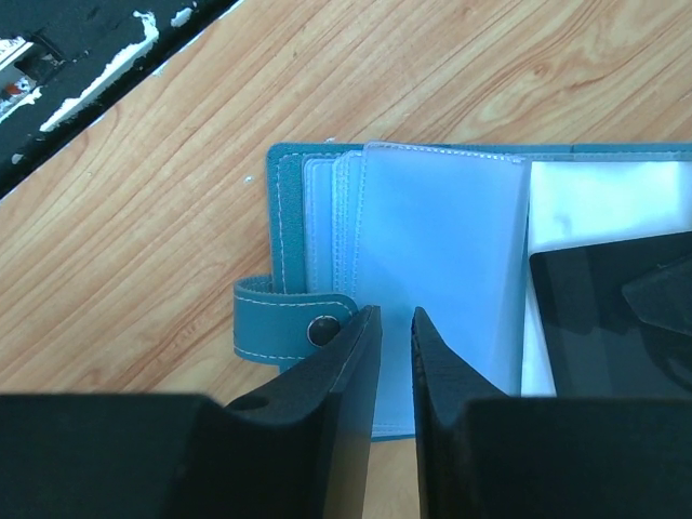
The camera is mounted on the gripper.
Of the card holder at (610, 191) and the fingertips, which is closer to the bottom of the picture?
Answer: The fingertips are closer to the bottom edge than the card holder at (610, 191).
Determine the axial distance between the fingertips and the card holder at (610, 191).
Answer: Close to 39 mm.
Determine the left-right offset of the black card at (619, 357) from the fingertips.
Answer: For the black card at (619, 357): 76 mm right.
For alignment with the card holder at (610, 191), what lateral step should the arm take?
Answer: 75 mm right.
